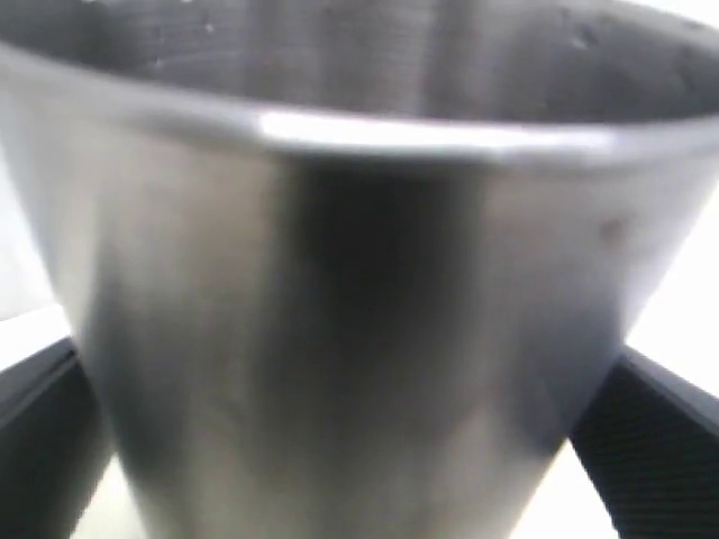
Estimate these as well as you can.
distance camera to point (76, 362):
9.6 cm
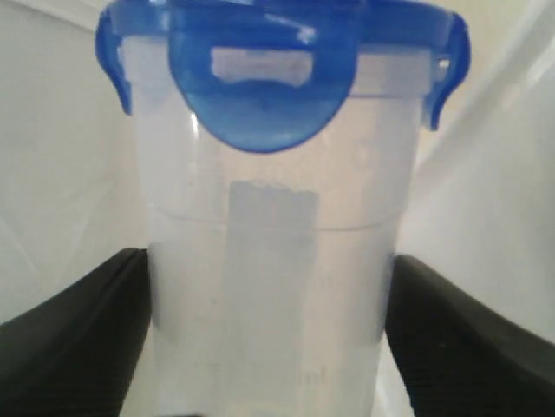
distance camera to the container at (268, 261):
9.2 cm
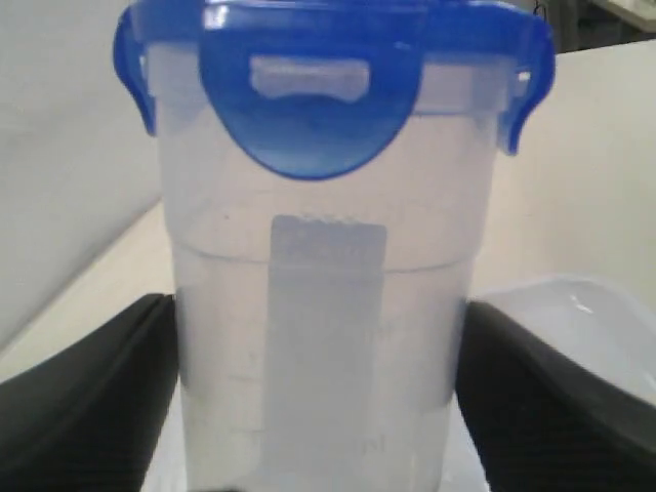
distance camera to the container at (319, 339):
9.1 cm
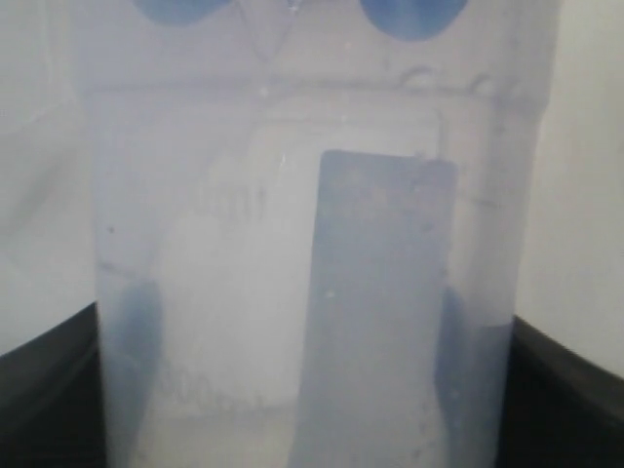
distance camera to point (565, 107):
24.7 cm
